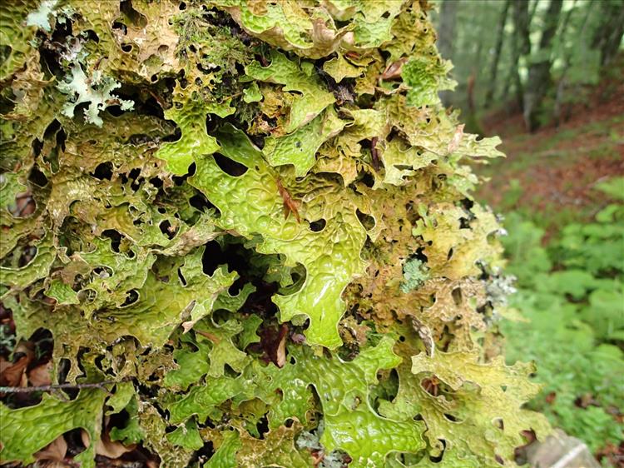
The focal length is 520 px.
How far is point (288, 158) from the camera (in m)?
0.232
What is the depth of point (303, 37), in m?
0.228
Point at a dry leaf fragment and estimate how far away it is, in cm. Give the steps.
Location: (288, 202)
Edge pixels: (277, 180), (298, 223)
Apparent size = sqrt((298 - 277)**2 + (223 - 180)**2) = 48 px
Physical size ~ 2.2 cm
Distance = focal length * physical size / apparent size = 520 * 2.2 / 48 = 23.8 cm
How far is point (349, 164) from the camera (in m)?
0.239
